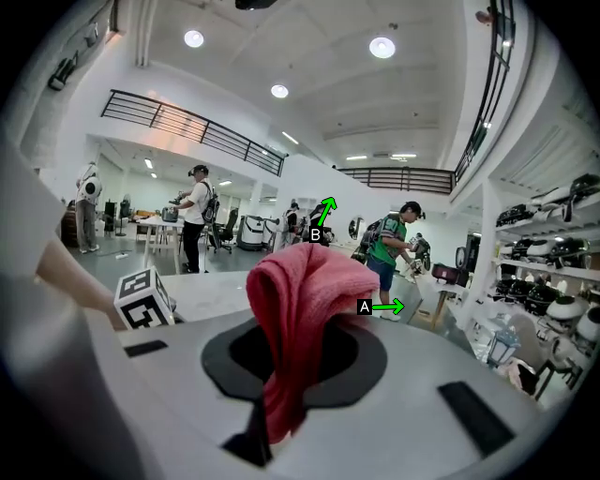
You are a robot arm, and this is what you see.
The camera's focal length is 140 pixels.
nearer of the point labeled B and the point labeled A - The point labeled A
